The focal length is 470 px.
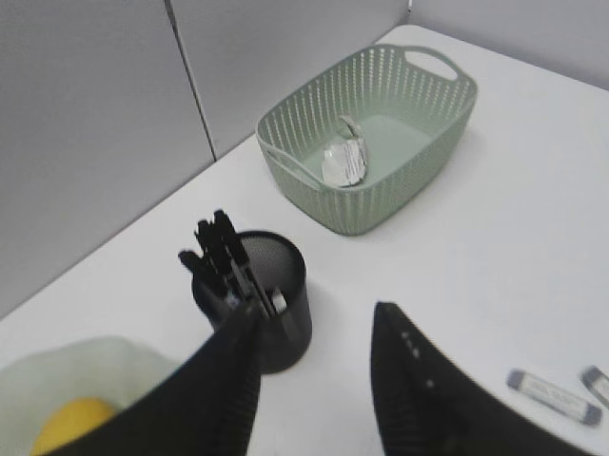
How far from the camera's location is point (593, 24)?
1.803ft

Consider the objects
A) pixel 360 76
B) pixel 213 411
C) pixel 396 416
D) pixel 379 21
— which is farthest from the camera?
pixel 379 21

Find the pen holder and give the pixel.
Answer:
(263, 300)

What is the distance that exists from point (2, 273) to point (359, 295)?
31.9 centimetres

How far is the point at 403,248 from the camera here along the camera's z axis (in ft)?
1.48

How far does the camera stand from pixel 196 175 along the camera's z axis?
543 millimetres

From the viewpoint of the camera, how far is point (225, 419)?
8.0 cm

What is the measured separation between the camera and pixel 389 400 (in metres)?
0.10

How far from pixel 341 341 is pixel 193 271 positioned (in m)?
0.14

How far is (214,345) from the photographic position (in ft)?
0.31

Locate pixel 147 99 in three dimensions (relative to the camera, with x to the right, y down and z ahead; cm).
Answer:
(-14.7, -10.5, 44.0)

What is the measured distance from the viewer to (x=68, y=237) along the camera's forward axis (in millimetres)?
453

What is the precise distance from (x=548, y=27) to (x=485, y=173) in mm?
233

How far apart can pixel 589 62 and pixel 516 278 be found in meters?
0.33

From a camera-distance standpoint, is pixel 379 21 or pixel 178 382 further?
pixel 379 21

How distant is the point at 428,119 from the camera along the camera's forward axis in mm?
532

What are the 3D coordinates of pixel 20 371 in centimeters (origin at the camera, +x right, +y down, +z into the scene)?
(-21.3, 12.1, 35.4)

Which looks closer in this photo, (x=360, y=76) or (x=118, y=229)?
(x=118, y=229)
